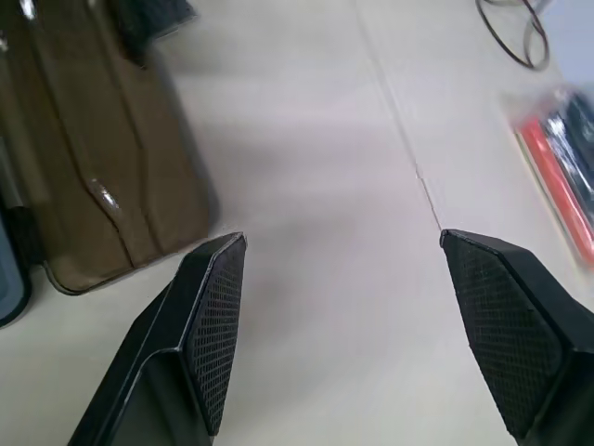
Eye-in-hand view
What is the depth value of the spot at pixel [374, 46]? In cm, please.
It's roughly 36.7 cm from the lens.
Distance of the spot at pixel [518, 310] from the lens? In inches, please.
The depth is 2.6 in.
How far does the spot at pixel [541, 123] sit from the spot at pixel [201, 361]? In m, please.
0.457 m or so.
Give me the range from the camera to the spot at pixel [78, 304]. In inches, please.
Roughly 6.6 in.
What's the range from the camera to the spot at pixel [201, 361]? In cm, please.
Estimated at 6.5 cm.
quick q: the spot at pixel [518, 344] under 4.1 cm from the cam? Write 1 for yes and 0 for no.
0
